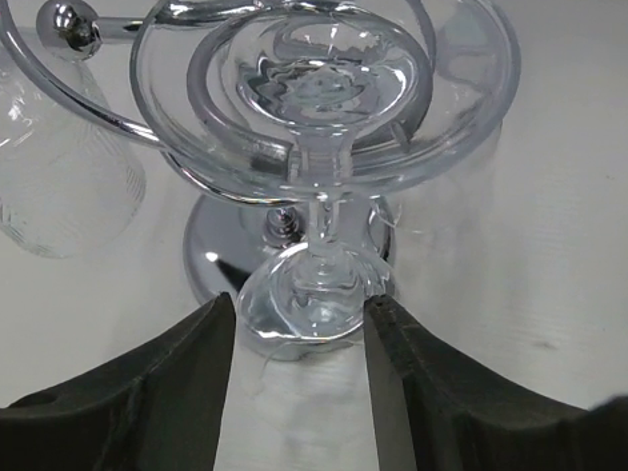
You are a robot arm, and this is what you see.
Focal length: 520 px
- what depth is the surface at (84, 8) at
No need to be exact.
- 0.12 m.
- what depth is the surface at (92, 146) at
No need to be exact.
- 0.21 m.
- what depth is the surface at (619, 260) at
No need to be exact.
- 0.35 m.
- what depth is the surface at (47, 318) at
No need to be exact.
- 0.36 m.
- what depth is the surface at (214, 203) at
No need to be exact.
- 0.39 m.
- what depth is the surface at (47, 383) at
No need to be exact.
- 0.34 m.
